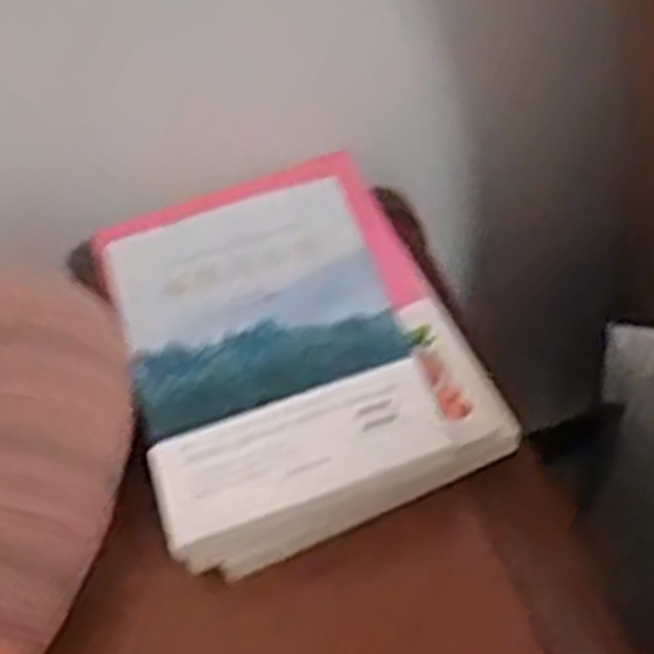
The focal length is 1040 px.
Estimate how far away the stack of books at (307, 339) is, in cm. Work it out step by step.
Opposite edges: (202, 196), (356, 526)
Real size ≈ 20.6 cm
Apparent size = √((356 − 202)² + (526 − 196)²) = 364 px
Depth = focal length × real size ÷ apparent size = 1040 × 20.6 ÷ 364 = 58.9 cm
